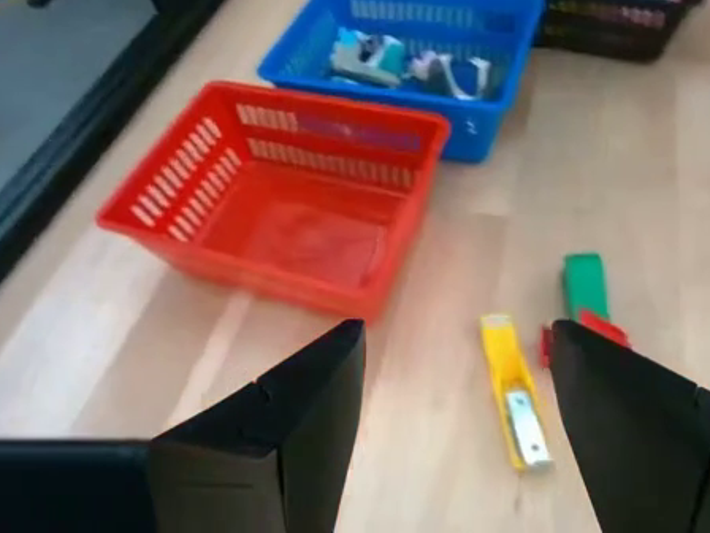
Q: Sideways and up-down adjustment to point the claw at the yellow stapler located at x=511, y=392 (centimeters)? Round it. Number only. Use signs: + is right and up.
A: +4, -9
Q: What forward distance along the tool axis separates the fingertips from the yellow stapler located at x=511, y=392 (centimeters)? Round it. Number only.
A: 10
